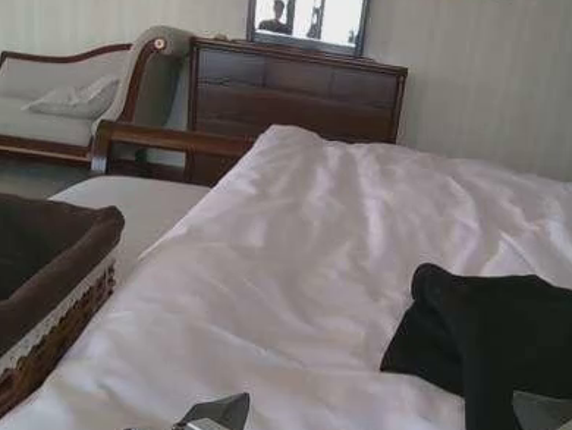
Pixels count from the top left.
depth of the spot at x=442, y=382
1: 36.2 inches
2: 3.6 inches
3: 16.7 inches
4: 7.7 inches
3
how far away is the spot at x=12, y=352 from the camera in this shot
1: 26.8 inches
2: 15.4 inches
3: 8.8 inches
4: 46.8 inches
2
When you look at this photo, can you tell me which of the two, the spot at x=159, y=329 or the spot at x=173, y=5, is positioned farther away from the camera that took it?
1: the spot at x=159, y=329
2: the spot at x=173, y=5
2
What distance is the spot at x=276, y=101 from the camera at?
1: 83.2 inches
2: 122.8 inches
2
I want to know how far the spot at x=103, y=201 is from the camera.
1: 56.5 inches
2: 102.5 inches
1
